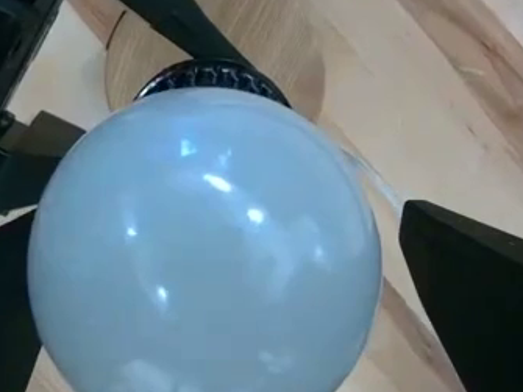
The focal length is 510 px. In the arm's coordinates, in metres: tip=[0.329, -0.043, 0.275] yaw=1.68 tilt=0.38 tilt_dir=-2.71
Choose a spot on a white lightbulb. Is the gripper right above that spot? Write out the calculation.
White lightbulb: at (206, 267)
Going straight down, the gripper lands at: (253, 226)
Offset right in the picture ≈ -0.006 m
Offset up in the picture ≈ 0.000 m
Picture right, in the arm's axes = (cos(yaw), sin(yaw)) = (cos(1.68), sin(1.68)) = (-0.109, 0.994)
Picture up, in the arm's axes = (-sin(yaw), cos(yaw)) = (-0.994, -0.109)
Move = offset right * picture right + offset up * picture up = -0.006 * (-0.109, 0.994) + 0.000 * (-0.994, -0.109) = (0.001, -0.006) m
Goal = tip + move = (0.329, -0.043) + (0.001, -0.006) = (0.330, -0.049) m
Length of the move = sqrt(0.001^2 + (-0.006)^2) = 0.006 m
Lined up (within 0.02 m)? 0.006 < 0.02, so yes
